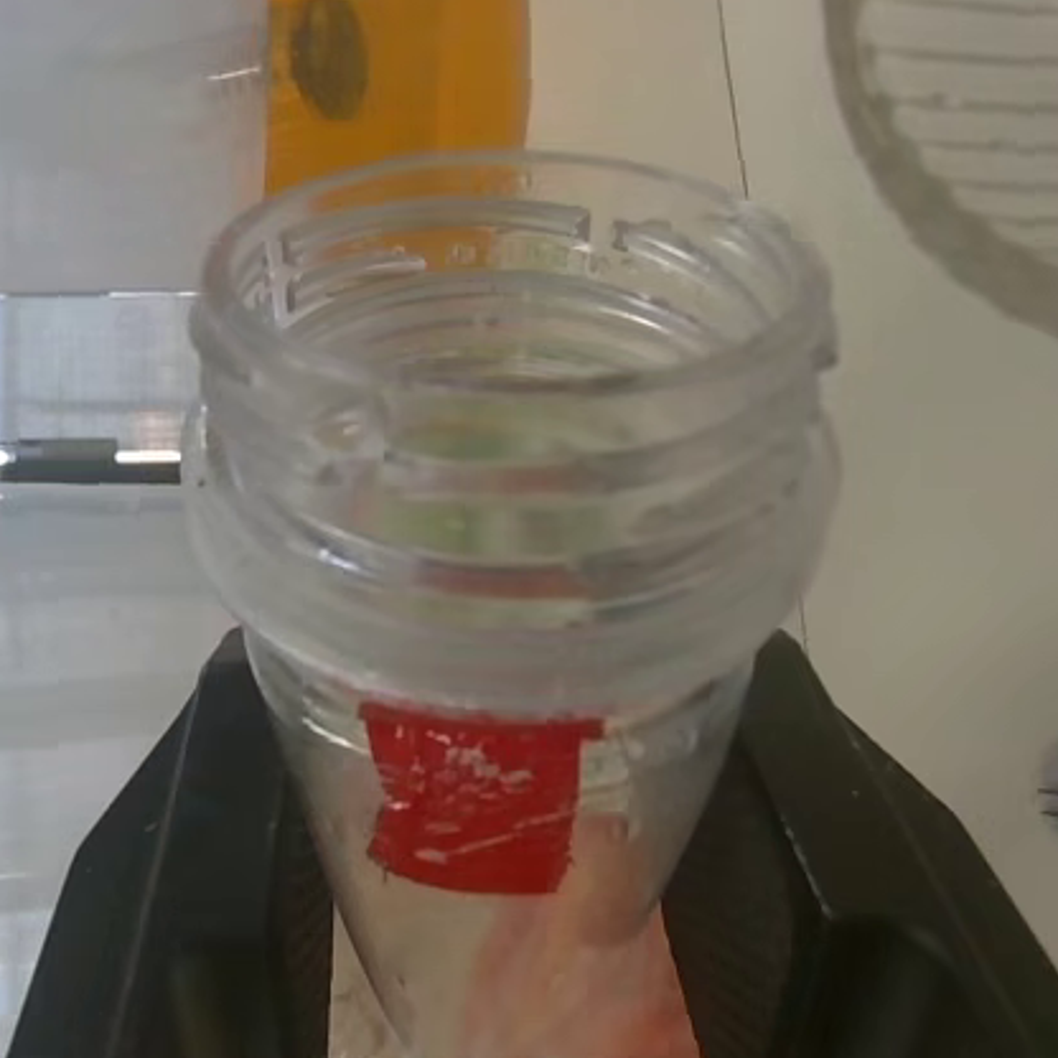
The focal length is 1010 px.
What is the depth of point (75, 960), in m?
0.057
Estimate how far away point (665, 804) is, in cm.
6.4
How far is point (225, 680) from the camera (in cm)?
7.0
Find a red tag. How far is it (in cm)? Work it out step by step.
Position in the image: (476, 817)
Edges: (384, 796), (577, 810)
Span in the image = √((577 - 384)² + (810 - 796)²) = 194 px
Actual span ≈ 1.2 cm
Depth = focal length × actual span / span in the image = 1010 × 1.2 / 194 = 6.2 cm
